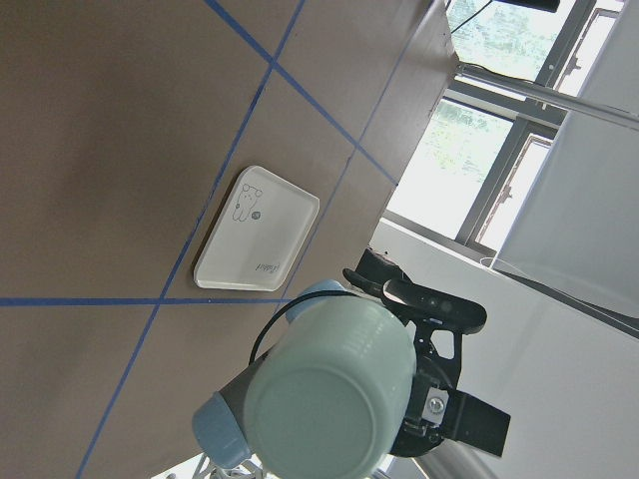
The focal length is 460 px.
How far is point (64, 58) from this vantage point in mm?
438

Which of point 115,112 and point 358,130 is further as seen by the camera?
point 358,130

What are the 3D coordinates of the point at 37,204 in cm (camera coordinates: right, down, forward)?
(-29.4, -3.9, 48.2)

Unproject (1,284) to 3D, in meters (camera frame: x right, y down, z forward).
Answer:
(-0.336, 0.046, 0.488)

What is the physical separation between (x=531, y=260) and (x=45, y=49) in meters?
2.302

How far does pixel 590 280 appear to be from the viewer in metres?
2.171

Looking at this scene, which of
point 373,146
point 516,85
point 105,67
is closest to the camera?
point 105,67

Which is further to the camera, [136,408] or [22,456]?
[136,408]

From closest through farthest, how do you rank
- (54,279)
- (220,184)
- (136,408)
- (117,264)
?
(54,279) < (117,264) < (220,184) < (136,408)

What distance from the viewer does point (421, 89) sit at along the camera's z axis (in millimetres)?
1208

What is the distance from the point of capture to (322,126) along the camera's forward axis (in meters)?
0.887

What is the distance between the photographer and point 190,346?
0.851 meters

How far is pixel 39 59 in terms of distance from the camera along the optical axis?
419mm

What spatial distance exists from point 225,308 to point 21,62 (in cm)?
56.7

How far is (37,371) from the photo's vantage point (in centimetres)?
58.0

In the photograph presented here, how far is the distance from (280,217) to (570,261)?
72.44 inches

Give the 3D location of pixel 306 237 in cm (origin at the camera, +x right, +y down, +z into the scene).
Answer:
(-3.0, -1.0, 104.4)

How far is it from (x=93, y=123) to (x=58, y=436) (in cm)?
46.2

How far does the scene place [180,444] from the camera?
3.242ft

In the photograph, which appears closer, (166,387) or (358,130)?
(166,387)

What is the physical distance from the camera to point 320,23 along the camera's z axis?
0.736m

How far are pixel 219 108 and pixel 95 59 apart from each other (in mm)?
194

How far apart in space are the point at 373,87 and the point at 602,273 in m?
1.741
